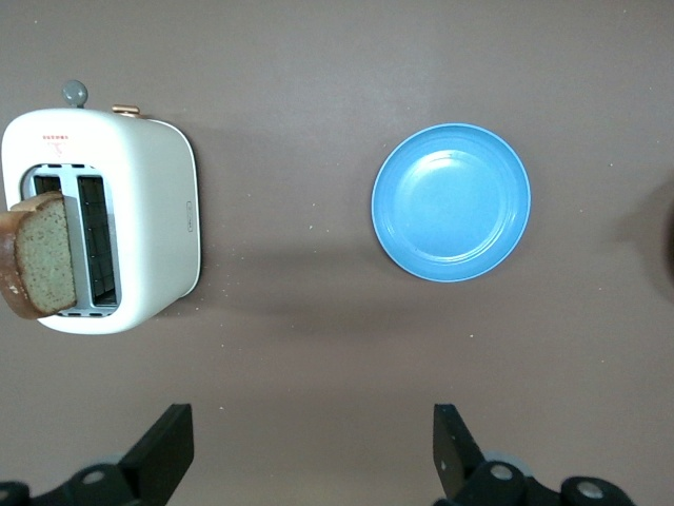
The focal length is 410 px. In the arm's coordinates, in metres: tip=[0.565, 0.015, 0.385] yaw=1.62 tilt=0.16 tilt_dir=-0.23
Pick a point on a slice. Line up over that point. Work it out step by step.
Slice: at (36, 260)
Where the gripper would land: (345, 234)
Offset right in the picture ≈ -0.262 m
Offset up in the picture ≈ 0.018 m, after correcting for the viewing angle (in raw pixels, the point is below the landing spot)
Picture right, in the arm's axes = (cos(yaw), sin(yaw)) = (cos(1.62), sin(1.62)) = (-0.049, 0.999)
Picture up, in the arm's axes = (-sin(yaw), cos(yaw)) = (-0.999, -0.049)
Move = offset right · picture right + offset up · picture up = -0.262 · (-0.049, 0.999) + 0.018 · (-0.999, -0.049) = (-0.005, -0.263) m
Goal = tip + move = (0.565, 0.015) + (-0.005, -0.263) = (0.560, -0.248) m
Length of the move = √((-0.005)² + (-0.263)²) = 0.263 m
Lined up before moving (within 0.02 m)? 0.263 ≥ 0.02, so no
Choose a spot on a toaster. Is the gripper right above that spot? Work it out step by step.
Toaster: at (122, 168)
Where the gripper would land: (345, 234)
Offset right in the picture ≈ -0.201 m
Offset up in the picture ≈ 0.095 m
Picture right, in the arm's axes = (cos(yaw), sin(yaw)) = (cos(1.62), sin(1.62)) = (-0.049, 0.999)
Picture up, in the arm's axes = (-sin(yaw), cos(yaw)) = (-0.999, -0.049)
Move = offset right · picture right + offset up · picture up = -0.201 · (-0.049, 0.999) + 0.095 · (-0.999, -0.049) = (-0.085, -0.205) m
Goal = tip + move = (0.565, 0.015) + (-0.085, -0.205) = (0.480, -0.190) m
Length of the move = √((-0.085)² + (-0.205)²) = 0.222 m
Lined up (within 0.02 m)? 0.222 ≥ 0.02, so no
